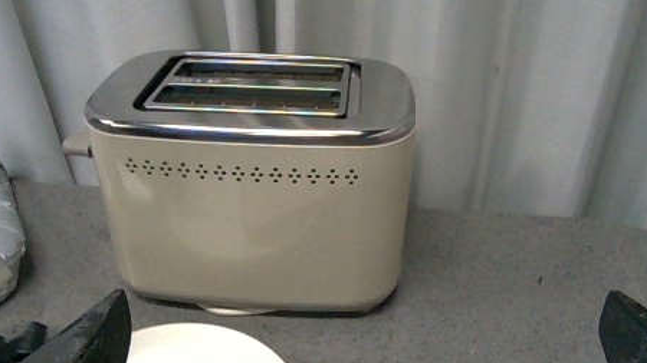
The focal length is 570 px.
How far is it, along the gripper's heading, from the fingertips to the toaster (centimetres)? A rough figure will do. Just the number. 28
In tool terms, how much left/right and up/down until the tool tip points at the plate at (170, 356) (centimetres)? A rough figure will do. 11 left; 27 down
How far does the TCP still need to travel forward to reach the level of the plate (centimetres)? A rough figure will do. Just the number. 24
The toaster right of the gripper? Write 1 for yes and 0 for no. 0
